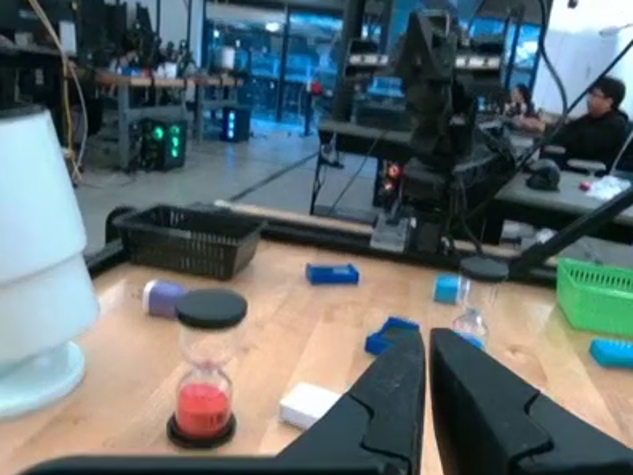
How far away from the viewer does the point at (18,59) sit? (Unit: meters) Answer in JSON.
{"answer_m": 3.499}
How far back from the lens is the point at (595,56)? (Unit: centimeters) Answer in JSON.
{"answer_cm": 339.4}
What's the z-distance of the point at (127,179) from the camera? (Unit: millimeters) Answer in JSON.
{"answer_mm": 3654}
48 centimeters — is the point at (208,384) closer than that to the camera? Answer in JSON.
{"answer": true}
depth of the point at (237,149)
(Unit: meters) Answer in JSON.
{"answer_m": 4.520}
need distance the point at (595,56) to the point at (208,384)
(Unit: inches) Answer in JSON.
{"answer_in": 152.6}
